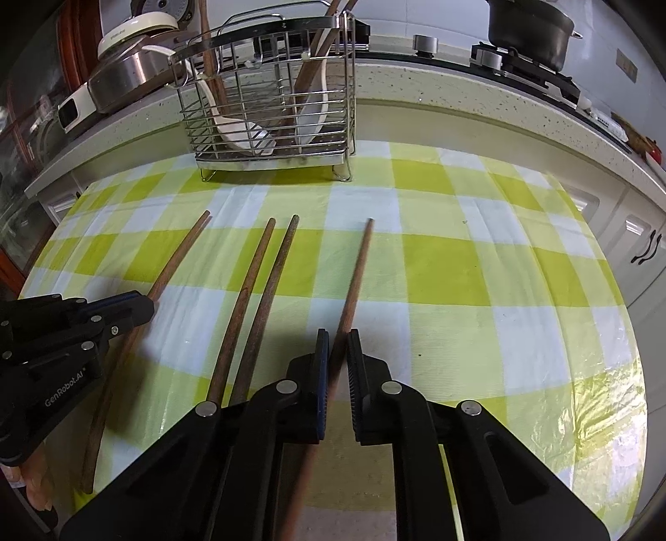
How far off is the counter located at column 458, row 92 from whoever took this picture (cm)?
19

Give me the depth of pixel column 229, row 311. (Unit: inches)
6

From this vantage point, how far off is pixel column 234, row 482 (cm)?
4

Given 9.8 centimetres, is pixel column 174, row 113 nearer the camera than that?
No.

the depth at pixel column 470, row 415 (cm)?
6

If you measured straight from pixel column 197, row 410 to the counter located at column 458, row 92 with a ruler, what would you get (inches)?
12

